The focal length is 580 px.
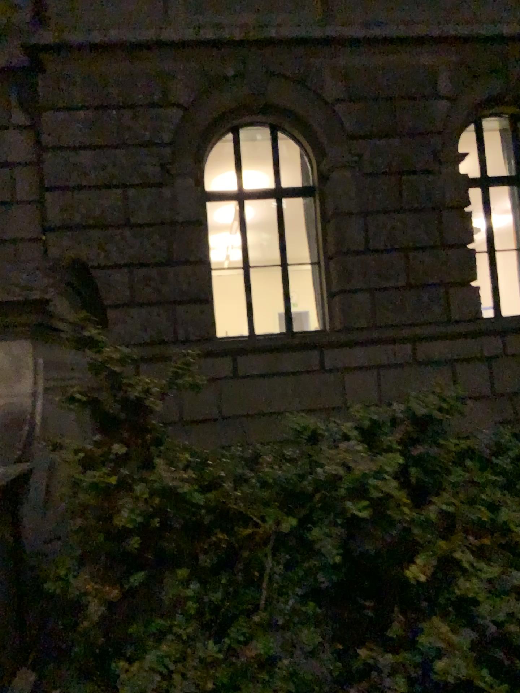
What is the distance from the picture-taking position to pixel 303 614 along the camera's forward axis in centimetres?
169

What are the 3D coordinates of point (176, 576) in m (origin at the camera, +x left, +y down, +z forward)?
(0.26, 0.76, 1.85)

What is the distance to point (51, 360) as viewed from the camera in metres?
3.74

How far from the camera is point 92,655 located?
2424 millimetres

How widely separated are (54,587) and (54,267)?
201 cm

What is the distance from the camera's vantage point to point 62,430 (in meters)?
3.89

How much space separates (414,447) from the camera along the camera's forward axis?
5.36 feet

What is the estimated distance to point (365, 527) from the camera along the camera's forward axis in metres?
1.35

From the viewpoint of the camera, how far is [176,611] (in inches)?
73.4

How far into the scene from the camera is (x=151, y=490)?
176 centimetres

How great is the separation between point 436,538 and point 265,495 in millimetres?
637

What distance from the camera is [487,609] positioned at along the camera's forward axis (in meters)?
1.22

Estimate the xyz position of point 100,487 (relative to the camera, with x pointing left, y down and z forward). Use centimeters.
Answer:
(48, 44, 174)

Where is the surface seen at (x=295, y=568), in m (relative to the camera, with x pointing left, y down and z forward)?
(-0.12, 0.75, 1.89)

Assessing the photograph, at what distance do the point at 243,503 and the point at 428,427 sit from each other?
692 millimetres
